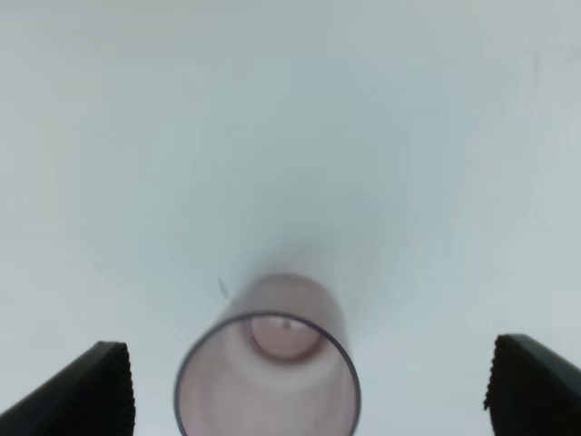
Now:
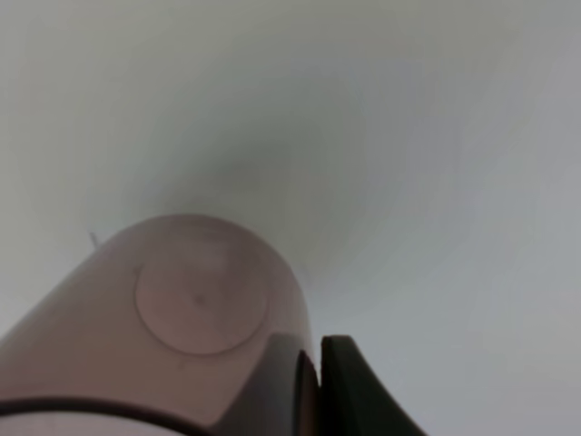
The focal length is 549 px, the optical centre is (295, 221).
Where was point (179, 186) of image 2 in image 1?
[279, 260]
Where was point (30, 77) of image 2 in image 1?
[195, 199]
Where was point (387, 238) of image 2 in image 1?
[408, 290]
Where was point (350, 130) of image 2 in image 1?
[382, 223]
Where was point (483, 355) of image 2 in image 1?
[477, 368]
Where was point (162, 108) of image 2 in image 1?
[270, 214]
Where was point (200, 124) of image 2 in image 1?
[292, 222]
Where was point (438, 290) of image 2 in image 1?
[443, 323]
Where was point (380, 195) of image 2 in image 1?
[403, 263]
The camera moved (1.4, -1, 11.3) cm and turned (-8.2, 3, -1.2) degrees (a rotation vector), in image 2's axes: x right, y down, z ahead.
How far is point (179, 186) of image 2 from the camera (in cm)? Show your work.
Same point in image 1: (279, 260)
Lens distortion: small
Without the rotation = (279, 260) rotated by (8.2, -3, 1.2) degrees = (250, 181)
Parallax in x = 250 − 179 = 71 px
Pixels from centre = 250 − 295 = -45 px
Depth = (focal length × move right − pixels from centre × move ahead) ÷ parallax = (549 × 1.4 − (-45) × 11.3) ÷ 71 = (768.6 − (-508.5)) ÷ 71 = 1277.1 ÷ 71 = 18.0 cm
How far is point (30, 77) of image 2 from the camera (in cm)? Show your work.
Same point in image 1: (195, 199)
Lens distortion: small
Without the rotation = (195, 199) rotated by (8.2, -3, 1.2) degrees = (164, 116)
Parallax in x = 164 − 30 = 134 px
Pixels from centre = 164 − 295 = -131 px
Depth = (focal length × move right − pixels from centre × move ahead) ÷ parallax = (549 × 1.4 − (-131) × 11.3) ÷ 134 = (768.6 − (-1480.3)) ÷ 134 = 2248.9 ÷ 134 = 16.8 cm
